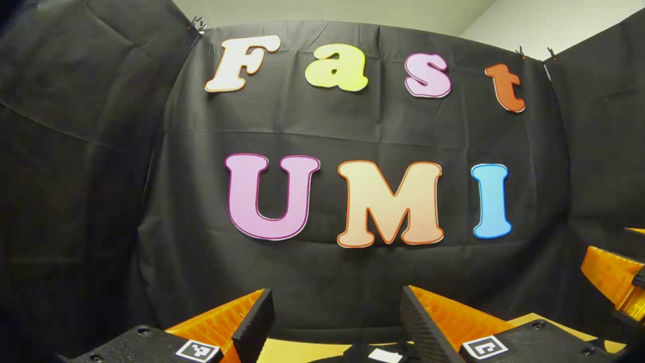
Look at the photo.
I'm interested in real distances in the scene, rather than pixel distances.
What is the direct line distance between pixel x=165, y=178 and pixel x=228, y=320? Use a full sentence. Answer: The real-world distance between pixel x=165, y=178 and pixel x=228, y=320 is approximately 82 centimetres.
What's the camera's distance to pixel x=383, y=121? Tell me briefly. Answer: Pixel x=383, y=121 lies at roughly 77 centimetres from the camera.
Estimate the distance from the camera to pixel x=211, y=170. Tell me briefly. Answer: The z-distance from the camera to pixel x=211, y=170 is 74 centimetres.
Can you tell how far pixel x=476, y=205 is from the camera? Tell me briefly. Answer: Pixel x=476, y=205 sits 71 centimetres from the camera.
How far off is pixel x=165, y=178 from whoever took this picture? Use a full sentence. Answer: The estimated depth of pixel x=165, y=178 from the camera is 74 centimetres.
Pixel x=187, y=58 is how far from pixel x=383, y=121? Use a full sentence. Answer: Measured point to point, pixel x=383, y=121 and pixel x=187, y=58 are 85 centimetres apart.
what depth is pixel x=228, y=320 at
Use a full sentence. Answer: From where the picture was taken, pixel x=228, y=320 is about 10 centimetres away.
